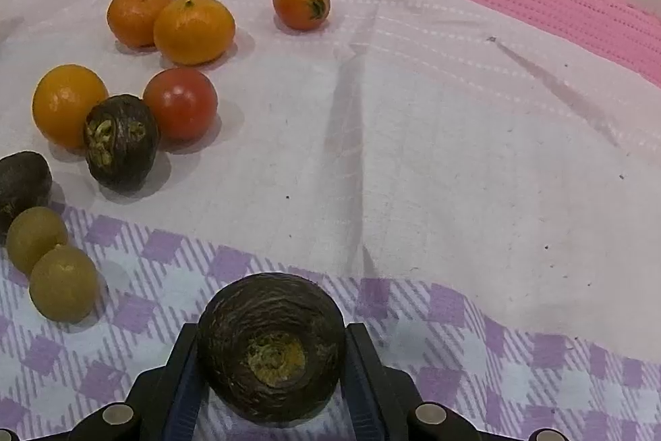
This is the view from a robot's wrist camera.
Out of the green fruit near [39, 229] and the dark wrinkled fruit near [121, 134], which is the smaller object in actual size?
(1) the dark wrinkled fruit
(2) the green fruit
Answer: 2
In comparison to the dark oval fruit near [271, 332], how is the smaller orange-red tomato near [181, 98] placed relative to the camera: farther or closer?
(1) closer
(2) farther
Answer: 2
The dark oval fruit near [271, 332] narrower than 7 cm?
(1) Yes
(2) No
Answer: 1
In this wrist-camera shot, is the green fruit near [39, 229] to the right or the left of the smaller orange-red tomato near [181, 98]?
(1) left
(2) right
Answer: 1
